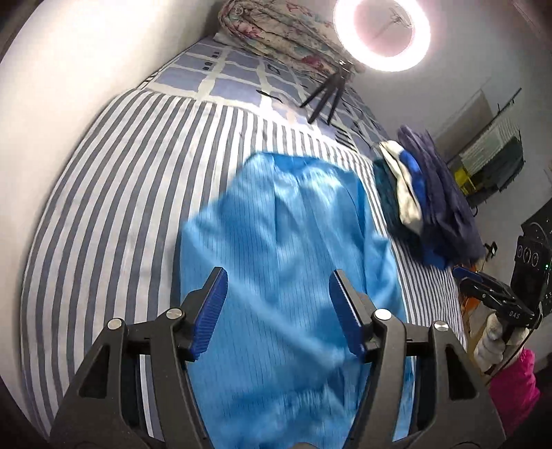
### I need the actual distance from the point at (321, 137) to the point at (108, 220), not the on-screen one. [millimeters]
about 491 mm

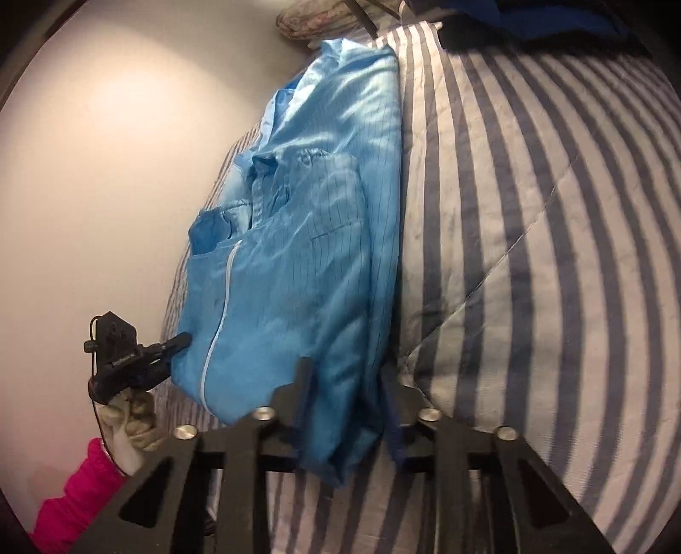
### I need the actual distance from the point at (407, 79) to the point at (487, 134), not the on-screen one. [millimeters]
about 156 mm

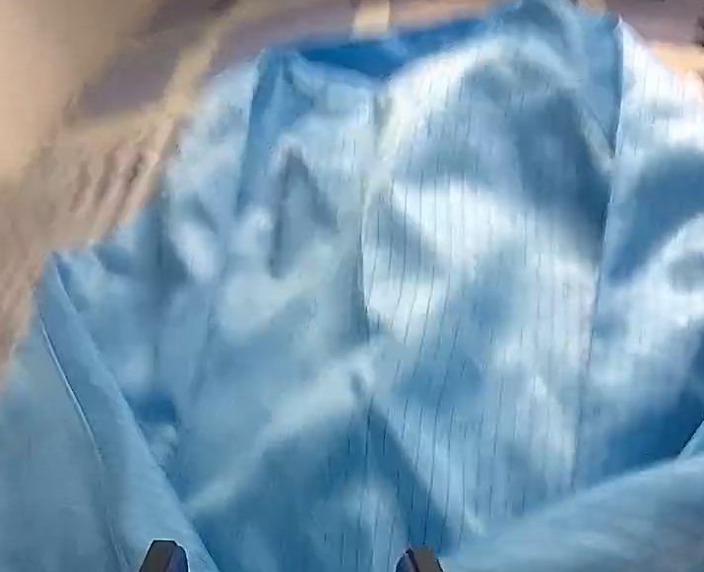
### I need the actual distance from the point at (288, 63) to the point at (533, 197), not the on-screen one. [millimeters]
about 172 mm

